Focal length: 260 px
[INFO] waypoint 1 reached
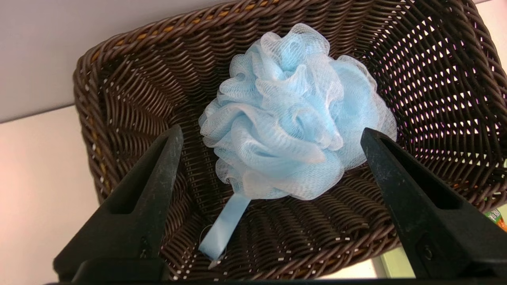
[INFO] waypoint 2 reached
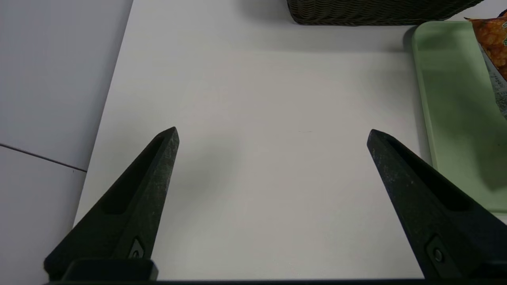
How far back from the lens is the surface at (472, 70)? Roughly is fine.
around 35 cm
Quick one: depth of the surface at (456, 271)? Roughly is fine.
around 7 cm
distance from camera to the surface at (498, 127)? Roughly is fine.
around 32 cm
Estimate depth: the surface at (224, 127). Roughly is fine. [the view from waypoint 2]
around 34 cm
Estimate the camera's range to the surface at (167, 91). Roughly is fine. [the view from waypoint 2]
around 36 cm
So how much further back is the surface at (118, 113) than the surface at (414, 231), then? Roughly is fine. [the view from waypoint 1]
around 11 cm
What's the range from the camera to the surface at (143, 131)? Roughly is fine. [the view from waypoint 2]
around 34 cm
